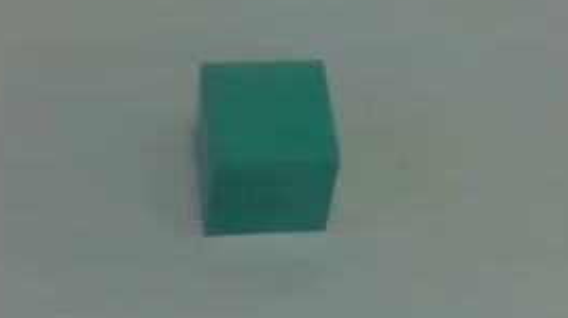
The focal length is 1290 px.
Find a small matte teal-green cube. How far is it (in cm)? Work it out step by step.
Position in the image: (268, 160)
Edge pixels: (268, 62), (268, 232)
Apparent size = 232 - 62 = 170 px
Real size: about 5.5 cm
Depth = focal length * real size / apparent size = 1290 * 5.5 / 170 = 41.7 cm
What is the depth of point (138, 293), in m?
0.405
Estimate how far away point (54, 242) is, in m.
0.413
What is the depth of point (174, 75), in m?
0.457
